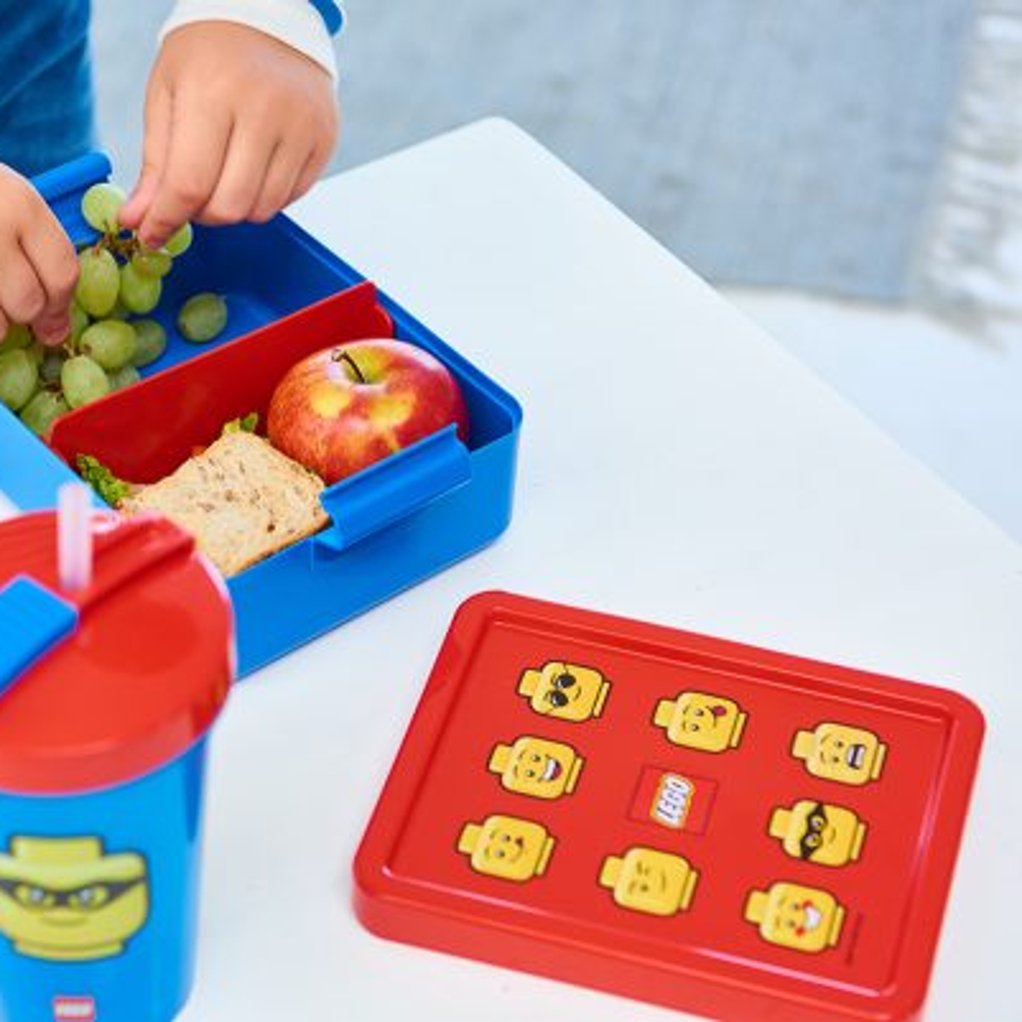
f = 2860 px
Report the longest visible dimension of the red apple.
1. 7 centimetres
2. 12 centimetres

1

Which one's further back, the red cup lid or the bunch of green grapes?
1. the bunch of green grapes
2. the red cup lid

1

